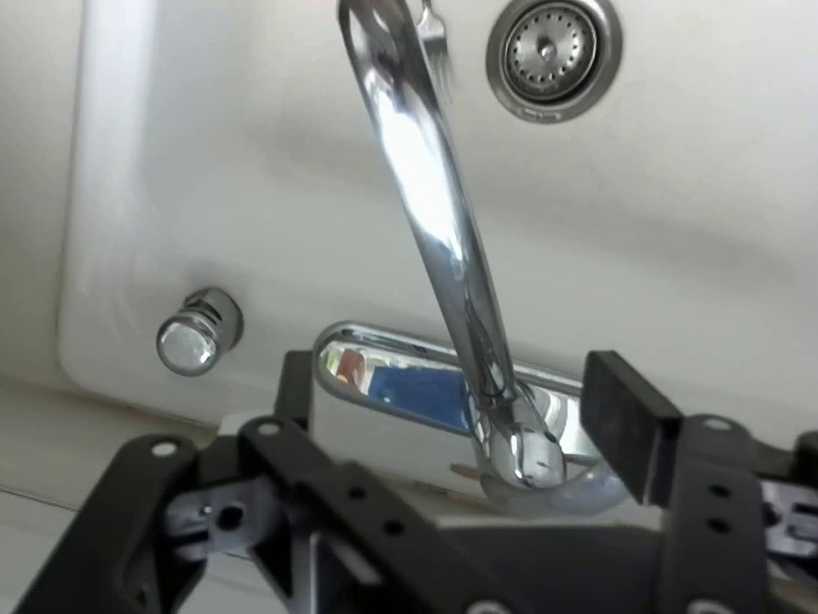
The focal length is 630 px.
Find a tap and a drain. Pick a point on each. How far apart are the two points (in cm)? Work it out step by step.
Tap: pixel (518, 450), depth ≈ 32.3 cm
Drain: pixel (555, 39), depth ≈ 54.5 cm
Offset in the image plane ≈ 32.4 cm
Depth offset = 54.5 − 32.3 = 22.2 cm
Total distance = √(offset in the image plane² + depth offset²) = √(32.4² + 22.2²) = 39.3 cm
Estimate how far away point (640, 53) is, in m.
0.533
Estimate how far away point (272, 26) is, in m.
0.392
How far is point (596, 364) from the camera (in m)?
0.155
